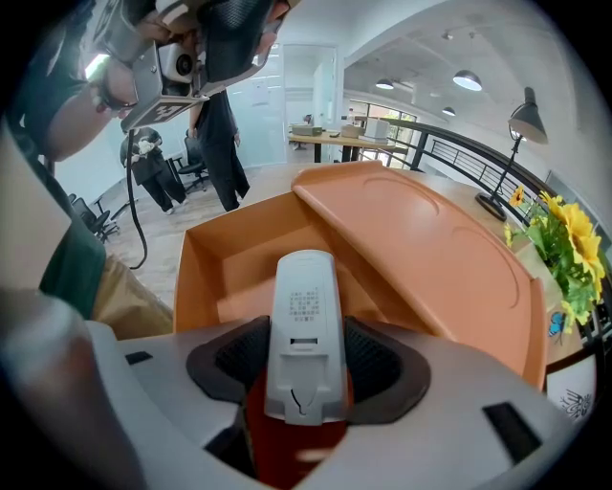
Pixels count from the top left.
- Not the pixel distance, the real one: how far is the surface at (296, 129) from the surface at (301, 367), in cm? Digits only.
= 135.5
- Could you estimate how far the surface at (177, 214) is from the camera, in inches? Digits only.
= 60.6
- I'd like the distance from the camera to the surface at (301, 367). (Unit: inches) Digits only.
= 2.7
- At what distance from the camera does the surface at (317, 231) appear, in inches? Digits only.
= 7.0
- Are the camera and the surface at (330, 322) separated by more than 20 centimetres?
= No
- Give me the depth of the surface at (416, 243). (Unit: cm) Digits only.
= 8.7
